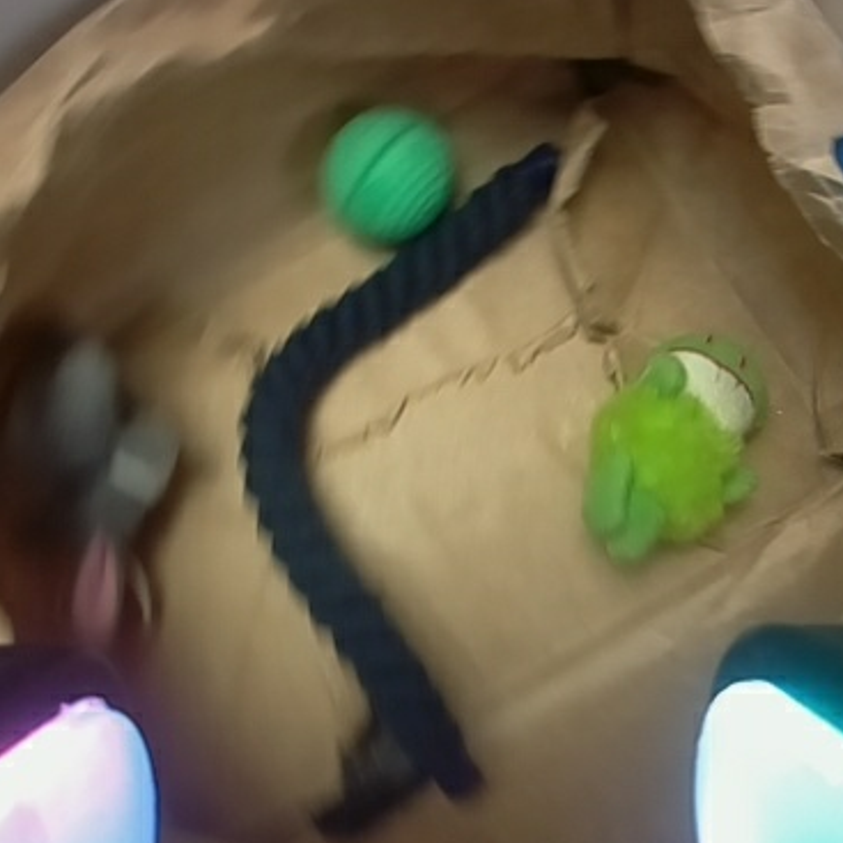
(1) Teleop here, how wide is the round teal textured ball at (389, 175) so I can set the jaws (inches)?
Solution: I'd estimate 1.7 in.
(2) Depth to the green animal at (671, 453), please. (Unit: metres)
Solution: Roughly 0.206 m.
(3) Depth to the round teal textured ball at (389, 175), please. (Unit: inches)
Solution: 9.1 in.
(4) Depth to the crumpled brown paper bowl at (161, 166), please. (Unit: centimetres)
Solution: I'd estimate 23.0 cm.
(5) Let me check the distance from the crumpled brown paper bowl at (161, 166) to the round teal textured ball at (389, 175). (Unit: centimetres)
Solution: It's about 7.0 cm.
